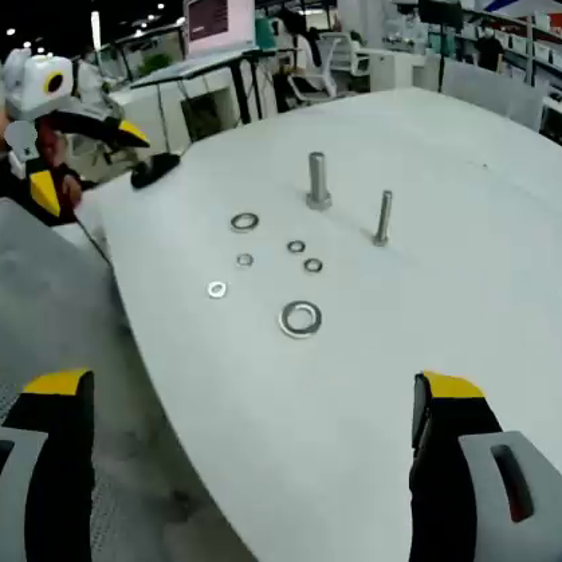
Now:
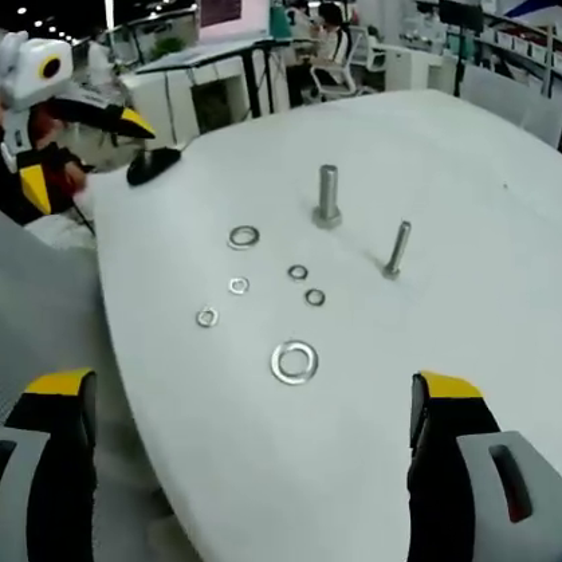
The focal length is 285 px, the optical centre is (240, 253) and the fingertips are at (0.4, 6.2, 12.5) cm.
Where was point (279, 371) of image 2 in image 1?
[286, 327]
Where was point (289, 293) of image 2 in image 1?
[289, 264]
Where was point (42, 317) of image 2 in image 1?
[56, 314]
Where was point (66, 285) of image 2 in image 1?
[81, 278]
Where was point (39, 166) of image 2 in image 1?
[48, 172]
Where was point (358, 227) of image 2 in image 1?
[348, 205]
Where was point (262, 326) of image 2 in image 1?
[266, 294]
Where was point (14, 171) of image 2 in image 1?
[23, 177]
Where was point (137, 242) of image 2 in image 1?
[145, 235]
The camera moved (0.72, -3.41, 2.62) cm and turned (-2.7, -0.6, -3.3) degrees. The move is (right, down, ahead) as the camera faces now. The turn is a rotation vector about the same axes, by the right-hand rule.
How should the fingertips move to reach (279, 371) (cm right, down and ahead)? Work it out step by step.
Same point in image 1: (286, 327)
Lens distortion: too large to triangulate
Depth ≈ 19.6 cm
Right of the camera ≈ 2.9 cm
Down from the camera ≈ 8.7 cm
From the fingertips = (right, down, depth) − fingertips = (2.9, 8.7, 19.6) − (0.4, 6.2, 12.5) = (2.5, 2.5, 7.1) cm
If I closed now, would that point be between the fingertips? no
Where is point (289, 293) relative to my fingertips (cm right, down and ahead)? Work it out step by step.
Same point in image 1: (289, 264)
Lens distortion: small
With the camera's turn undone = (289, 264) rotated by (2.7, 0.6, 3.3) degrees = (292, 253)
Shift in y = 253 − 293 = -40 px
Pixels from centre = 253 − 253 = 0 px
Depth = (focal length × move down − pixels from centre × move ahead) ÷ shift = (285 × (-3.41) − 0 × 2.62) ÷ (-40) = (-971.85 − 0) ÷ (-40) = -971.85 ÷ (-40) = 24.3 cm
Right of the camera = (x − centre x) × depth ÷ focal length = (289 − 240) × 24.3 ÷ 285 = 4.2 cm
Down from the camera = (y − centre y) × depth ÷ focal length = (293 − 253) × 24.3 ÷ 285 = 3.4 cm
From the fingertips = (right, down, depth) − fingertips = (4.2, 3.4, 24.3) − (0.4, 6.2, 12.5) = (3.8, -2.8, 11.8) cm
If I closed now, would that point be between the fingertips? no
